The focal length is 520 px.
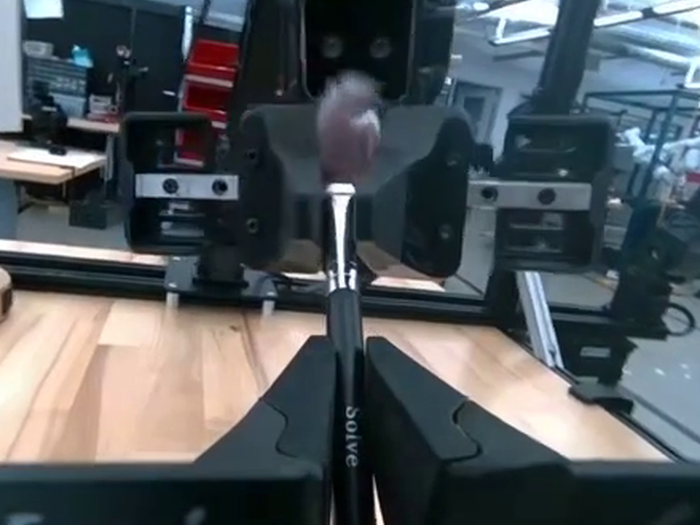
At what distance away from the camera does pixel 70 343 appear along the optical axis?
1.389 feet

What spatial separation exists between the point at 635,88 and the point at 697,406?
292.3cm

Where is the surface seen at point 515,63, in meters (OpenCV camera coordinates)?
(1.322, -1.605, 4.323)

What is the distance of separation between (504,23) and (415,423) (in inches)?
189.08

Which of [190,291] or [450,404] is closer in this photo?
[450,404]

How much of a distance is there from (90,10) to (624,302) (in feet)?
11.91

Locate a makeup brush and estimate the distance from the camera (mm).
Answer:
[340,286], 111 mm

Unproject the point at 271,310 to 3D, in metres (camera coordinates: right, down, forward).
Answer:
(-0.089, 0.054, 0.576)

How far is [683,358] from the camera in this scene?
3341mm

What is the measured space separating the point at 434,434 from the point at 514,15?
4815 mm

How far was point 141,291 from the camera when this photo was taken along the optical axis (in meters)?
0.55

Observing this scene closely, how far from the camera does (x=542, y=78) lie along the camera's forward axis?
61.3 cm

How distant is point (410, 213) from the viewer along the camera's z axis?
0.575 feet

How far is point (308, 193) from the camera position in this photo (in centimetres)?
12.9

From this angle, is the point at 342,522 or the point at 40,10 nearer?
the point at 342,522

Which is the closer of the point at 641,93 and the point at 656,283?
the point at 656,283

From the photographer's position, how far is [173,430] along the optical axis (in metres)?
0.34

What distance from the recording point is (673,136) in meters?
4.47
